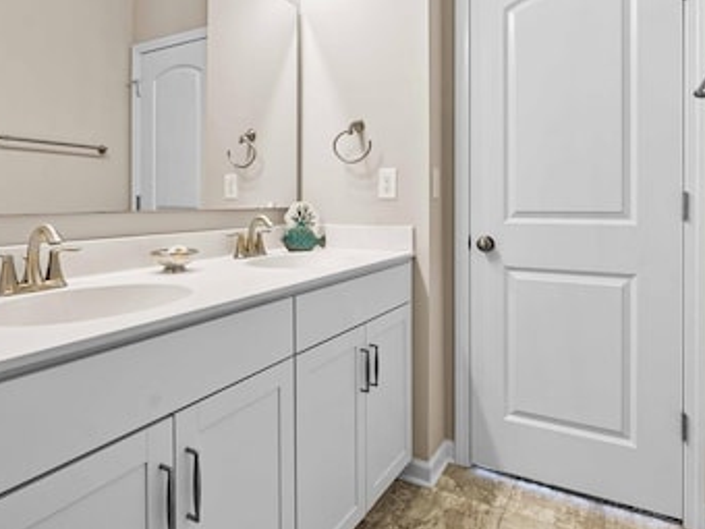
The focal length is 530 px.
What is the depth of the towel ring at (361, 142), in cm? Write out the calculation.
Endpoints: (352, 120), (352, 165)
True span: about 17.4 cm
Span in the image = 165 - 120 = 45 px
Distance from the camera = focal length * true span / span in the image = 530 * 17.4 / 45 = 204.9 cm
